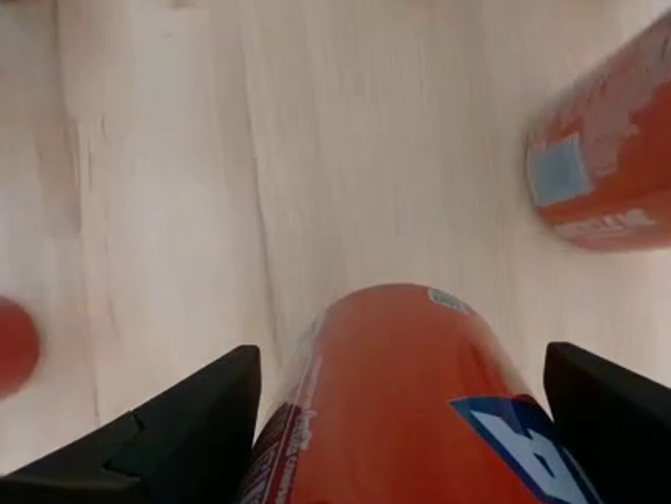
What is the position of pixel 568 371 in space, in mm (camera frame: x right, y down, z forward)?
(43, 22, 95)

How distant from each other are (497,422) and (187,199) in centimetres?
29.8

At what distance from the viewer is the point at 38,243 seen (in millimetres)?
339

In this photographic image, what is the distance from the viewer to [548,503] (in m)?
0.063

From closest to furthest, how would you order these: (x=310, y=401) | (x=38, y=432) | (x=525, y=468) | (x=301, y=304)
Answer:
(x=525, y=468), (x=310, y=401), (x=301, y=304), (x=38, y=432)

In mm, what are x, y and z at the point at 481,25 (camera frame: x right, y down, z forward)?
(57, -88, 208)

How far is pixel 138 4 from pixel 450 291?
0.283 m

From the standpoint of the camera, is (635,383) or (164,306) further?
(164,306)

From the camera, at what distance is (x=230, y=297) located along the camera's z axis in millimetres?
342

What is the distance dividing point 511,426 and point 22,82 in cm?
37.1

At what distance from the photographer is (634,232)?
15.8cm

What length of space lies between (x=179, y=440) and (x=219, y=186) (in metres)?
0.291

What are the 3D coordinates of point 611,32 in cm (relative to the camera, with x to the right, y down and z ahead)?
(11.0, -8.7, 21.0)

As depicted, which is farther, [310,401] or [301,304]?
[301,304]

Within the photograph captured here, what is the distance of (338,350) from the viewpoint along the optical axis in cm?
10.5

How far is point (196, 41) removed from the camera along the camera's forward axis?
35.1 cm

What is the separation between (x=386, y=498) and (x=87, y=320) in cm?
31.9

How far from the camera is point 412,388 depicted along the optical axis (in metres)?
0.084

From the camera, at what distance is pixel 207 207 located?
0.345 metres

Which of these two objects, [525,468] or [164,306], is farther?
[164,306]

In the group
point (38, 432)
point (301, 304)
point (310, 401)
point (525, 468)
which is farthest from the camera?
point (38, 432)

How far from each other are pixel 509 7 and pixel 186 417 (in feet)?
0.659

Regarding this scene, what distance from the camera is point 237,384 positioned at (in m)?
0.088
